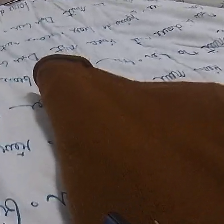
I'd like the distance from the camera to the brown knit garment near (179, 169).
[A] 7.7 inches [B] 3.9 inches
[A] 7.7 inches
hey which is further back, the spot at (111, 113) or the spot at (7, 121)
[A] the spot at (7, 121) [B] the spot at (111, 113)
[A] the spot at (7, 121)
What's the depth of the spot at (80, 196) in this frame?
[A] 7.2 inches [B] 12.9 inches [C] 23.2 inches [D] 41.8 inches
[A] 7.2 inches
I'd like the distance from the camera to the spot at (21, 63).
[A] 7.9 inches [B] 16.0 inches
[B] 16.0 inches
From the camera's point of view, is the spot at (193, 112) or the spot at (29, 69) farther away?
[A] the spot at (29, 69) [B] the spot at (193, 112)
[A] the spot at (29, 69)
